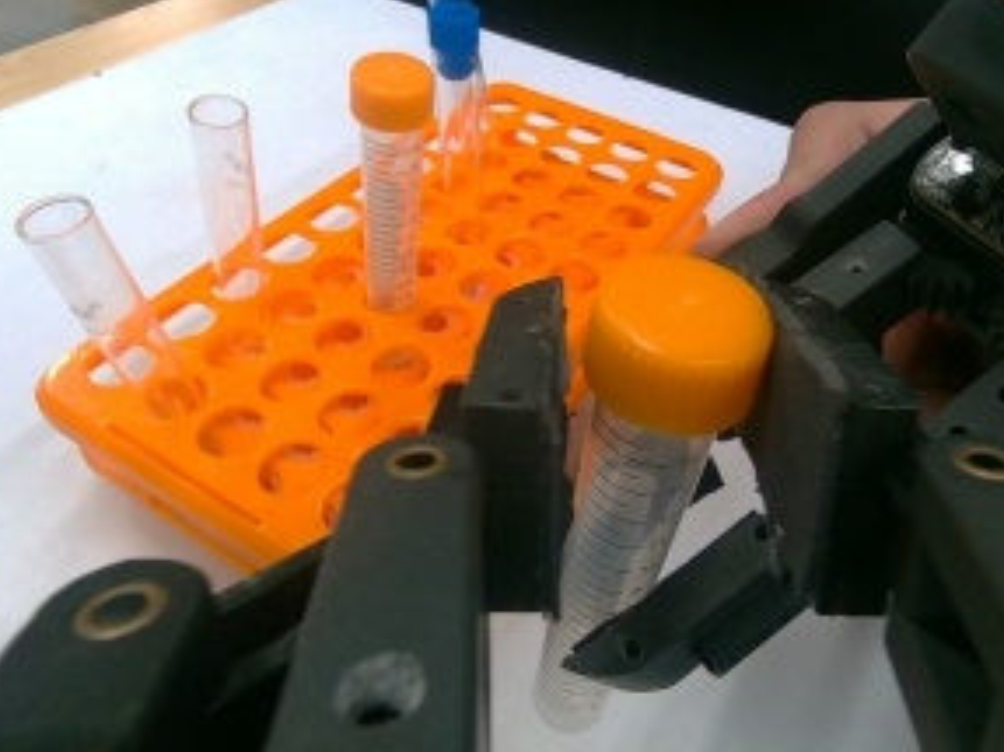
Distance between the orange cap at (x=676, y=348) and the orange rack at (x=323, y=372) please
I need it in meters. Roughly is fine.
0.16 meters
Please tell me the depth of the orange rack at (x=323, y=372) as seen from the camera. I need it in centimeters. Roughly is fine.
23 centimeters
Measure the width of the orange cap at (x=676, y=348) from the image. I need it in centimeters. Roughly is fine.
2 centimeters
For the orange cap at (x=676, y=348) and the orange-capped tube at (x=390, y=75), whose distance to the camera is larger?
the orange-capped tube
